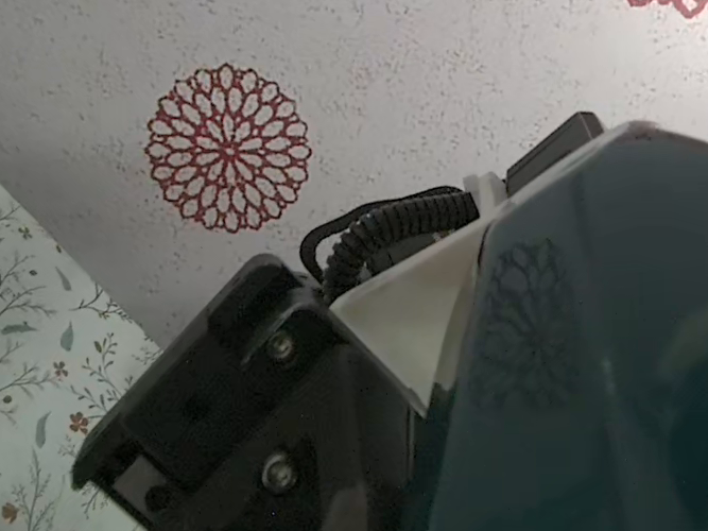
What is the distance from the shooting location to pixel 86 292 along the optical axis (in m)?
0.697

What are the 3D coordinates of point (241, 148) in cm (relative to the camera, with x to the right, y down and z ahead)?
(-11.5, -11.8, 74.4)

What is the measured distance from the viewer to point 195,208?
775mm

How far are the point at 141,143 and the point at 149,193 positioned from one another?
0.051 m

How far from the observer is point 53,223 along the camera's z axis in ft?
2.572

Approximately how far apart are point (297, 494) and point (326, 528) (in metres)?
0.091

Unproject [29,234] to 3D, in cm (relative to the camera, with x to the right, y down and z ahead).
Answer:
(-28.8, -3.3, 67.7)

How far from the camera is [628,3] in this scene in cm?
65.8

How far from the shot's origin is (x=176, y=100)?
0.724 metres

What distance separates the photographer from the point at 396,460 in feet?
0.521

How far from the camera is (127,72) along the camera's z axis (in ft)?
2.345

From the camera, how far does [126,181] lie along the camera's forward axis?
2.507 feet

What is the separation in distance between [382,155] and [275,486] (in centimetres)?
58.7

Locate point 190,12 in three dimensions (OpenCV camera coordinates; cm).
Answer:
(-15.9, -23.4, 68.4)

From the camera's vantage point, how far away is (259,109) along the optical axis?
725mm
